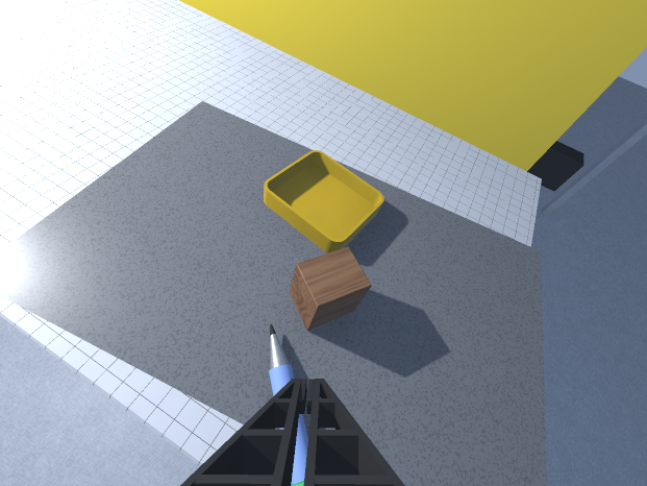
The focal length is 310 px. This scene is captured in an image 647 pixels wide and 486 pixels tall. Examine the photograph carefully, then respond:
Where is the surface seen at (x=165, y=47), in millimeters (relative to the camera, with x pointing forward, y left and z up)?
(503, 254, 312)

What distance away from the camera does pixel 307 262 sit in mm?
263

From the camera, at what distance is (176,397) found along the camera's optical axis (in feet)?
0.788

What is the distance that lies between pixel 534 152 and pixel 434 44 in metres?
0.275

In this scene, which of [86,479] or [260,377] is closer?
[260,377]

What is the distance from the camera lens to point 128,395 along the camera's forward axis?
0.235 metres

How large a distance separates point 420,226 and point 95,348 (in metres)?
0.347

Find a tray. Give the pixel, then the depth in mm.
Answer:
[322, 200], 378 mm

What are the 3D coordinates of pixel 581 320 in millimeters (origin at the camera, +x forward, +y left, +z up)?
(1427, -1173, -354)

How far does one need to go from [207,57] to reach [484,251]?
0.511m

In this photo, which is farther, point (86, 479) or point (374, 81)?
point (86, 479)

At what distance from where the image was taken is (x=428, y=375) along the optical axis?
11.27 inches

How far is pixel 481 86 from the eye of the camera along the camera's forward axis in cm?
56.4

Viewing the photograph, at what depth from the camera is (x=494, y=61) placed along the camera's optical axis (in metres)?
0.531

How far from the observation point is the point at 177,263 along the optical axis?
30.1 cm

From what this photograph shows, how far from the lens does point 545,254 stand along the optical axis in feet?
5.317

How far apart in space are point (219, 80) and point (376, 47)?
12.53 inches

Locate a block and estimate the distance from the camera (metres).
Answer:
[328, 287], 0.254 metres

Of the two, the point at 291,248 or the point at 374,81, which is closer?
the point at 291,248

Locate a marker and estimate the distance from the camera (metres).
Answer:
[278, 381], 0.244 metres
